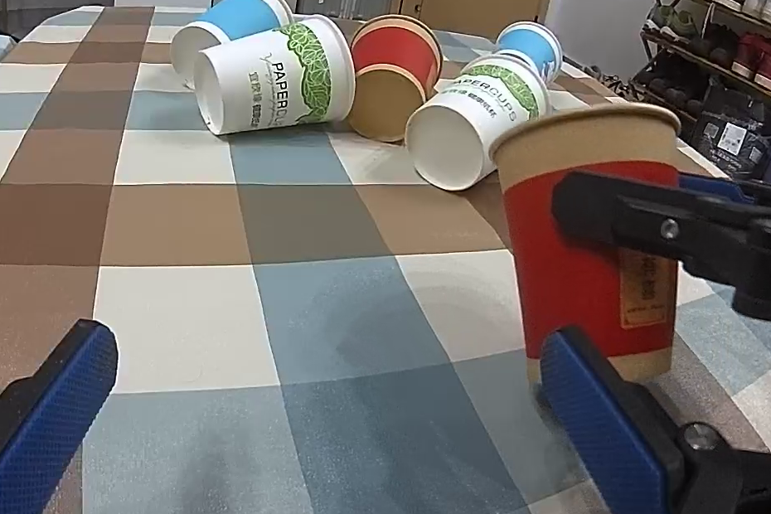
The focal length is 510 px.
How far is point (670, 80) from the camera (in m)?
2.18
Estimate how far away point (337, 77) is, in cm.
32.7
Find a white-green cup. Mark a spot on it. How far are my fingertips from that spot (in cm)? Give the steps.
Where the fingertips would meet: at (328, 318), depth ≈ 13.1 cm
White-green cup: at (283, 77), depth ≈ 31.5 cm
Forward = object depth − fingertip depth = 31.5 − 13.1 = 18.4 cm
Right of the fingertips ≈ -2.9 cm
Down from the fingertips ≈ -10.2 cm
Total distance = √(forward² + right² + down²) = √(18.4² + (-2.9)² + (-10.2)²) = 21.2 cm
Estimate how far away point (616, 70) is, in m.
2.79
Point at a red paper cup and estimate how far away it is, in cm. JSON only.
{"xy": [398, 55], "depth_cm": 36.0}
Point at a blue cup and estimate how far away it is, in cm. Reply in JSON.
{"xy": [531, 44], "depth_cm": 49.2}
